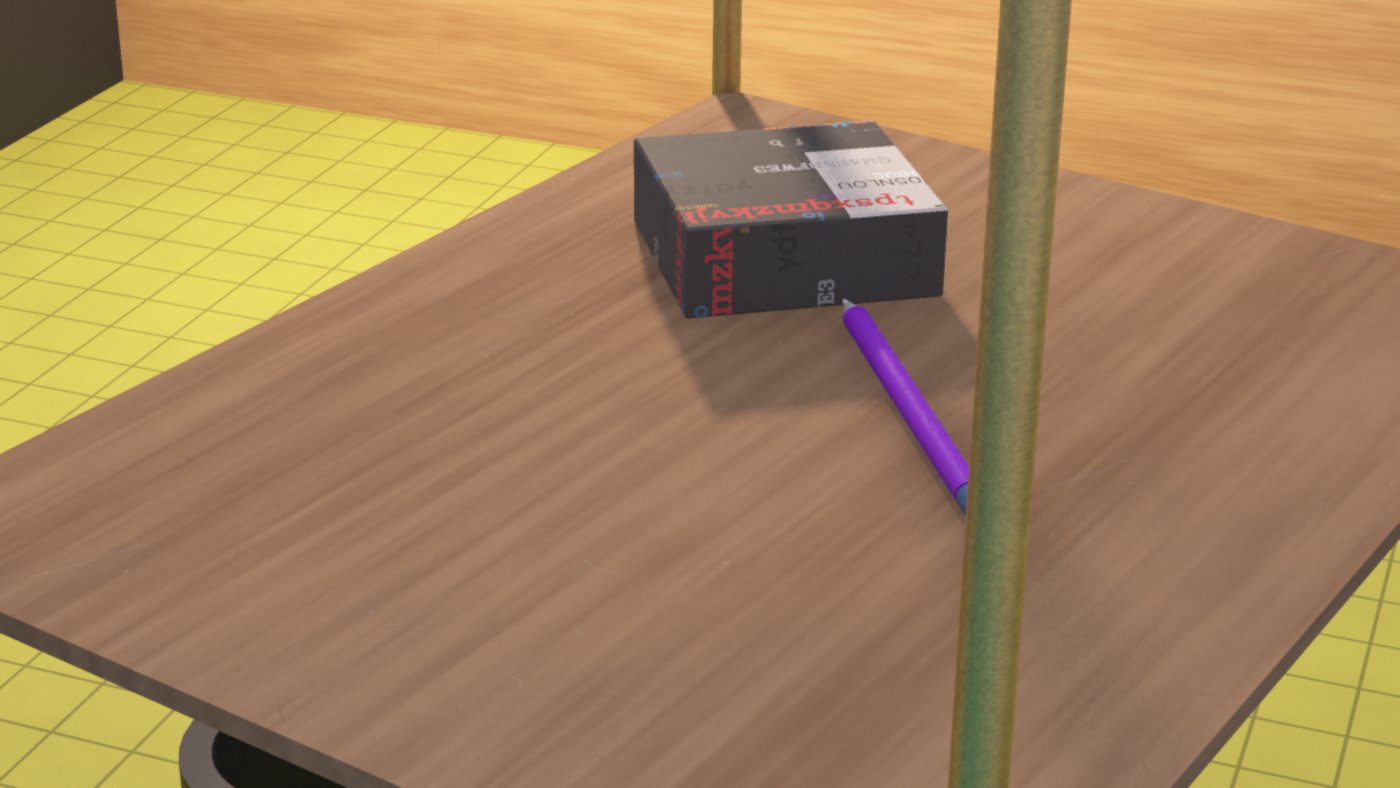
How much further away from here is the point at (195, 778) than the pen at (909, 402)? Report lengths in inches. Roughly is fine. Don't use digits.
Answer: Ten inches.
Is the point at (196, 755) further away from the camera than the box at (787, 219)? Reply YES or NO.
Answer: YES.
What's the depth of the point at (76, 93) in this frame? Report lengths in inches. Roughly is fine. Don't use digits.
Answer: Sixty-five inches.
